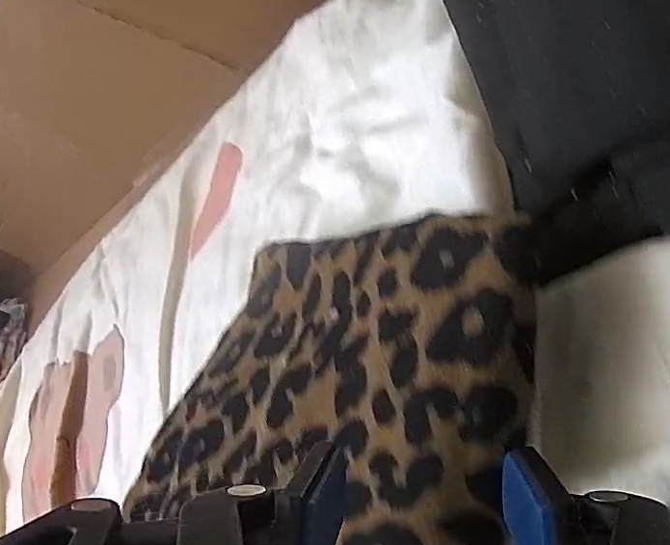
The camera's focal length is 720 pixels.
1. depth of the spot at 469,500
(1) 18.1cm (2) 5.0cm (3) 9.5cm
1
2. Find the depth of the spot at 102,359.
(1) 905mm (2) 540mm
2
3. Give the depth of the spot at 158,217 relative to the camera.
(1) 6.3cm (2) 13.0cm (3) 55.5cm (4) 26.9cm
3
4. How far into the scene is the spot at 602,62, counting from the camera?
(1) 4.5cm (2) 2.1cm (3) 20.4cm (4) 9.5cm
3
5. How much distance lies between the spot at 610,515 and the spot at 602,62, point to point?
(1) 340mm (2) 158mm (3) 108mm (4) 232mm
2
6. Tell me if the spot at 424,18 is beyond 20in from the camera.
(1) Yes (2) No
2
